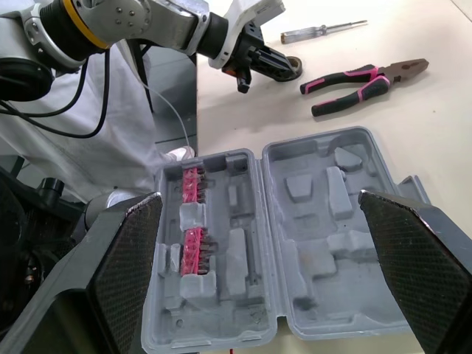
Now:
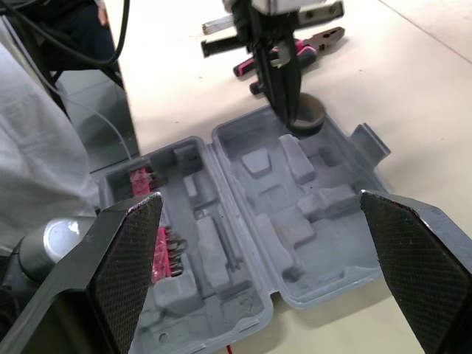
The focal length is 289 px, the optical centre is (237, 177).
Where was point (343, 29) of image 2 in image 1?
[426, 63]
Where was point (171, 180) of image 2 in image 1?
[218, 184]
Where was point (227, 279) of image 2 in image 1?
[244, 290]
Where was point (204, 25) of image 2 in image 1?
[283, 34]
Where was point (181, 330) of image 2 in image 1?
[195, 321]
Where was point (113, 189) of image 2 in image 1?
[166, 181]
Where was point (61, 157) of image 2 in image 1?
[134, 127]
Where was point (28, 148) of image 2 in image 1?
[108, 115]
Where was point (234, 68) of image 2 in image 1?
[301, 86]
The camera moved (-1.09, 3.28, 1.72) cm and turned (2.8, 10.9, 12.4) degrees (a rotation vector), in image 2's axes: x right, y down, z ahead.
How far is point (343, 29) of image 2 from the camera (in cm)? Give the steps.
In image 1: (426, 63)
Lens distortion: small
Without the rotation = (426, 63) rotated by (-2.8, -10.9, -12.4) degrees = (330, 60)
Shift in y = 60 - 29 = 31 px
Pixels from centre = 60 - 177 = -117 px
Depth = (focal length * move down - pixels from centre * move ahead) / shift = (289 * 3.28 - (-117) * 1.72) / 31 = (947.92 - (-201.24)) / 31 = 1149.16 / 31 = 37.1 cm
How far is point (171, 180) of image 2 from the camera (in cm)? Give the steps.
In image 1: (218, 184)
Lens distortion: small
Without the rotation = (218, 184) rotated by (-2.8, -10.9, -12.4) degrees = (165, 209)
Shift in y = 209 - 180 = 29 px
Pixels from centre = 209 - 177 = 32 px
Depth = (focal length * move down - pixels from centre * move ahead) / shift = (289 * 3.28 - 32 * 1.72) / 29 = (947.92 - 55.04) / 29 = 892.88 / 29 = 30.8 cm
